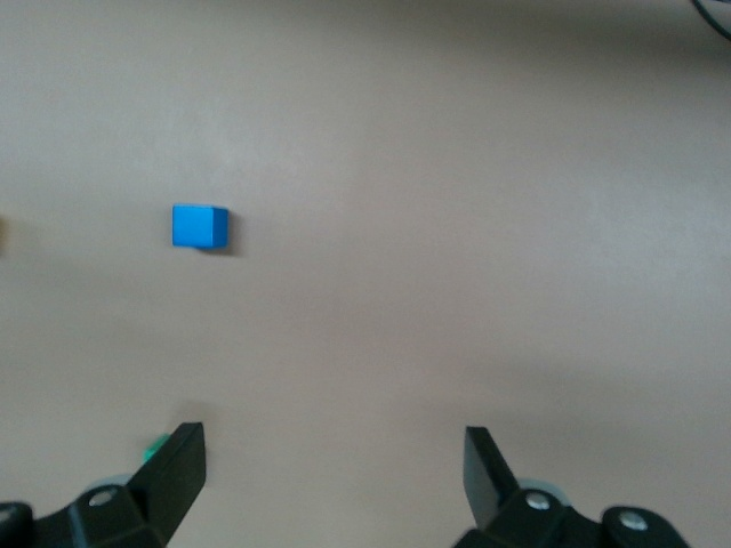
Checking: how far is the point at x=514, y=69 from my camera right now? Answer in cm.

Roughly 54 centimetres

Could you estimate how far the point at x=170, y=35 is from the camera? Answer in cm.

Roughly 55 centimetres

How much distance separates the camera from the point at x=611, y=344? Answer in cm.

Roughly 56 centimetres

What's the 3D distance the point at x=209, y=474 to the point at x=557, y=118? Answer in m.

Roughly 0.65 metres

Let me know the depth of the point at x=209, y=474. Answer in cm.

Roughly 60 centimetres

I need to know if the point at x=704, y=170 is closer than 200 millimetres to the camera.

Nope

